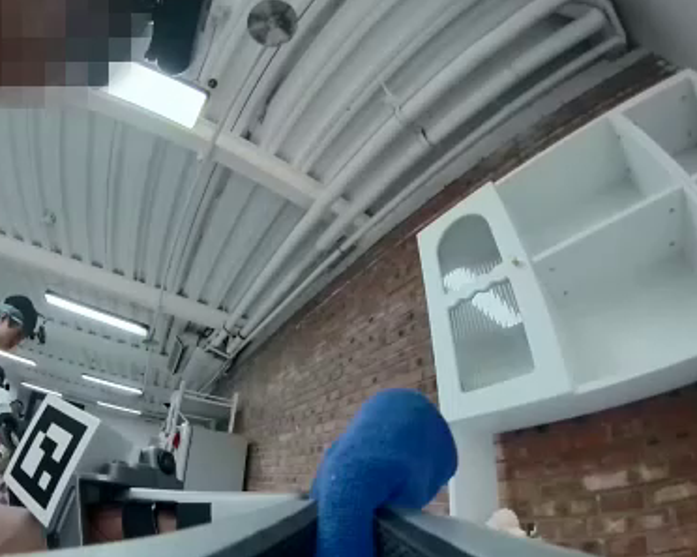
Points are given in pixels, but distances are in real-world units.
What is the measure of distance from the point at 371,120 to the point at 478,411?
1.695m

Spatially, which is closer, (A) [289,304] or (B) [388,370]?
(B) [388,370]

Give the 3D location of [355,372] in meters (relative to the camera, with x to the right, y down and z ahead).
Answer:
(0.036, 0.507, 1.480)

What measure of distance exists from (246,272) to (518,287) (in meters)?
2.535

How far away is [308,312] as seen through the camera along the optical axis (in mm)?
2319

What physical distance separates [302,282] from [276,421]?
3.634 ft

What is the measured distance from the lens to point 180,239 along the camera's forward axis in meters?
2.345

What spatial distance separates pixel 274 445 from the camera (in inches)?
71.60

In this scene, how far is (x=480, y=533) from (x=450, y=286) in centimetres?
77.2

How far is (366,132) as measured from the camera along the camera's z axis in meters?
1.733

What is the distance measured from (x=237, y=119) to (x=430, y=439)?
203.1 cm

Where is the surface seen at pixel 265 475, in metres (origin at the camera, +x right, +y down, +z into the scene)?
(-0.651, 1.454, 1.739)

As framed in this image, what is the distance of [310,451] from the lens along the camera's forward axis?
1462mm

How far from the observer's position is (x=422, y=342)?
1198mm

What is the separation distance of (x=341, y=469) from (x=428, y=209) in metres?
1.666

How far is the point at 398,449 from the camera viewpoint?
3.67 inches

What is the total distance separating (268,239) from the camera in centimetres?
242.1

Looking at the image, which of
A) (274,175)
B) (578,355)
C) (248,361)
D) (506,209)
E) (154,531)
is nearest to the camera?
(154,531)

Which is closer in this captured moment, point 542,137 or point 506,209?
point 506,209

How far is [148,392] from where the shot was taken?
3894mm

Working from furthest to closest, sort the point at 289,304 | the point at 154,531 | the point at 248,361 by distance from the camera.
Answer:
the point at 248,361, the point at 289,304, the point at 154,531

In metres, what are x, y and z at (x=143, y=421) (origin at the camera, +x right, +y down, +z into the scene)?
(-3.932, 2.452, 4.155)
